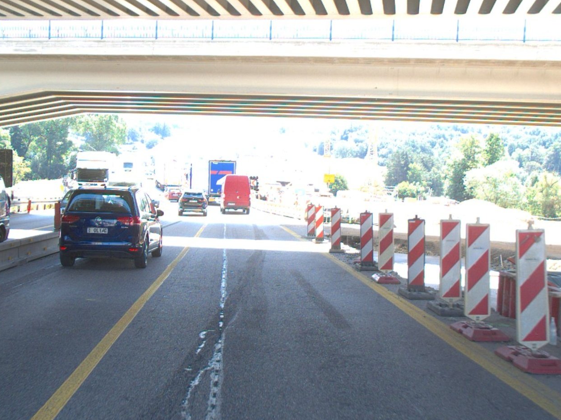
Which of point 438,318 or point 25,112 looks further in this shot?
point 25,112

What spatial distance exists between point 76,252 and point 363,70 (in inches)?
744

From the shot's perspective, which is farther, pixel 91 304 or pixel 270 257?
pixel 270 257

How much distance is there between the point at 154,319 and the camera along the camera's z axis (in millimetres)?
8990

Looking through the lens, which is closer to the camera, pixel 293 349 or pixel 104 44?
pixel 293 349

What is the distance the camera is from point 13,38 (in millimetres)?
32485

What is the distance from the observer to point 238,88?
30.8 m

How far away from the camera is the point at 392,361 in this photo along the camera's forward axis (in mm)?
7093

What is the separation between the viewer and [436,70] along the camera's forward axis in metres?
29.4

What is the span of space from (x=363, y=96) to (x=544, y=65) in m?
6.97

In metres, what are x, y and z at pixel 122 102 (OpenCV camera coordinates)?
(-7.77, -5.07, 35.64)

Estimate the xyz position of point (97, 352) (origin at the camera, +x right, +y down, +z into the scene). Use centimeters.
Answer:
(-179, 133, 708)

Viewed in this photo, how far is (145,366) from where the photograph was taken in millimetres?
6648

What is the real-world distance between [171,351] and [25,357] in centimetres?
140

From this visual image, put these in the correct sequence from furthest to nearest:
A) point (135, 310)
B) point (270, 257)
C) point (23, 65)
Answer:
point (23, 65)
point (270, 257)
point (135, 310)

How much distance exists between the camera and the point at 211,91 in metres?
30.9

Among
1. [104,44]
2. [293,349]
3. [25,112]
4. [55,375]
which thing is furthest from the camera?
[25,112]

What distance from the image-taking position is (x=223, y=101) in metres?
35.0

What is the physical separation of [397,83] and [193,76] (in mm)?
8614

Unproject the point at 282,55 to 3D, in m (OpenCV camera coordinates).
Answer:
(0.09, -5.86, 28.92)

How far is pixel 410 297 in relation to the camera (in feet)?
38.4

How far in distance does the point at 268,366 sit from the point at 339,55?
23101 millimetres

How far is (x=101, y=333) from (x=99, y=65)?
25717 millimetres
